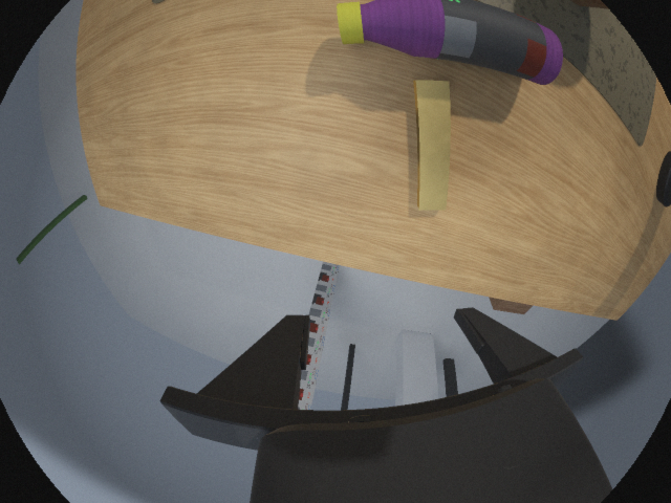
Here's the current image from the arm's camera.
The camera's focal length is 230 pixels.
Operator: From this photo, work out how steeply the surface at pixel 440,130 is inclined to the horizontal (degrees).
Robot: 0
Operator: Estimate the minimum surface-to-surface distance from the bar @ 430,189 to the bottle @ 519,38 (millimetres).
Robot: 16
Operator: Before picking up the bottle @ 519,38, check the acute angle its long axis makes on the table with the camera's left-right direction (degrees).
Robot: 5
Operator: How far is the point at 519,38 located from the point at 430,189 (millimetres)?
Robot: 135
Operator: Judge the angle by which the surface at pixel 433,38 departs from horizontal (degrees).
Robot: 38
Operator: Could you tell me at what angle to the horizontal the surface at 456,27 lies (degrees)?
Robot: 16
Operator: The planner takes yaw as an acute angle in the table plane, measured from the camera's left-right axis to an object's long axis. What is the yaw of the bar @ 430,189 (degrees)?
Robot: 81
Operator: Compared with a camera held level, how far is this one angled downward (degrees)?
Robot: 50
